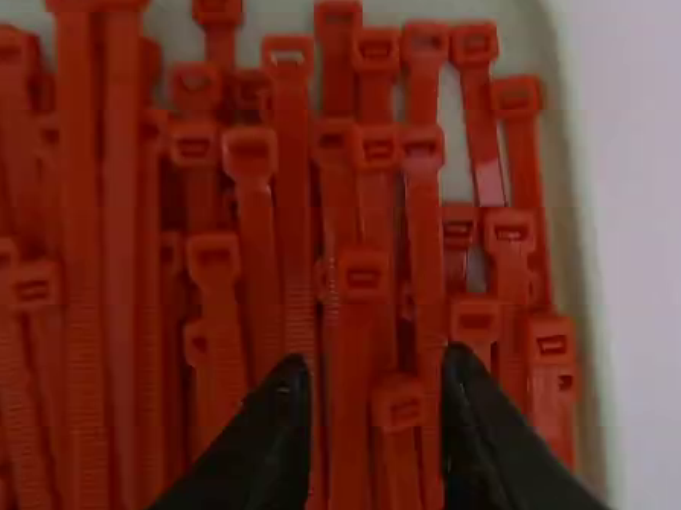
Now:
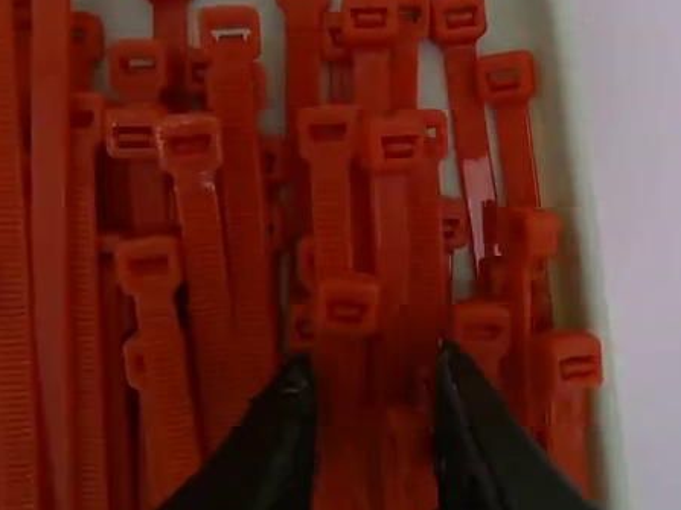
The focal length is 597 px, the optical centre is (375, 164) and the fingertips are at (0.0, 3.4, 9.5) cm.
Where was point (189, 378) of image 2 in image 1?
[243, 357]
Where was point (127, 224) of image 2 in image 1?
[182, 224]
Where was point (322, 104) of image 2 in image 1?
[357, 119]
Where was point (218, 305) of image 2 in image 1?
[271, 294]
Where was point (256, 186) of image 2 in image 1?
[305, 190]
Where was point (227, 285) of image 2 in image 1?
[280, 276]
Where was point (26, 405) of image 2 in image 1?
[95, 381]
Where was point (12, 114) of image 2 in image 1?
[89, 128]
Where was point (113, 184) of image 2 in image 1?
[170, 189]
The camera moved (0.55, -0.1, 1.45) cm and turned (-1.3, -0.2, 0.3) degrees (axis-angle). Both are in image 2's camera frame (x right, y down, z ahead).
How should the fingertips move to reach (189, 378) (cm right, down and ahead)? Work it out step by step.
Same point in image 1: (243, 357)
Lens distortion: small
With the camera's turn undone = (243, 357) rotated by (1.3, 0.2, -0.3) degrees = (247, 343)
Shift in x = 247 - 189 = 58 px
Pixels from centre = 247 - 375 = -128 px
Depth = (focal length · move right - pixels from centre · move ahead) / shift = (597 · 0.55 - (-128) · 1.45) / 58 = (328.35 - (-185.6)) / 58 = 513.95 / 58 = 8.9 cm
Right of the camera = (x - centre x) · depth / focal length = (189 - 375) · 8.9 / 597 = -2.8 cm
Down from the camera = (y - centre y) · depth / focal length = (378 - 164) · 8.9 / 597 = 3.2 cm
From the fingertips = (right, down, depth) - fingertips = (-2.8, 3.2, 8.9) - (0.0, 3.4, 9.5) = (-2.8, -0.2, -0.6) cm
Between the fingers? maybe
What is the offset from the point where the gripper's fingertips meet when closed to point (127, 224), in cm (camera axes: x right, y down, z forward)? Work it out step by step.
Same point in image 1: (182, 224)
Lens distortion: small
With the camera's turn undone = (182, 224) rotated by (1.3, 0.2, -0.3) degrees = (185, 211)
Shift in x = 185 - 127 = 58 px
Pixels from centre = 185 - 375 = -190 px
Depth = (focal length · move right - pixels from centre · move ahead) / shift = (597 · 0.55 - (-190) · 1.45) / 58 = (328.35 - (-275.5)) / 58 = 603.85 / 58 = 10.4 cm
Right of the camera = (x - centre x) · depth / focal length = (127 - 375) · 10.4 / 597 = -4.3 cm
Down from the camera = (y - centre y) · depth / focal length = (224 - 164) · 10.4 / 597 = 1.0 cm
From the fingertips = (right, down, depth) - fingertips = (-4.3, 1.0, 10.4) - (0.0, 3.4, 9.5) = (-4.3, -2.4, 0.9) cm
Between the fingers? no
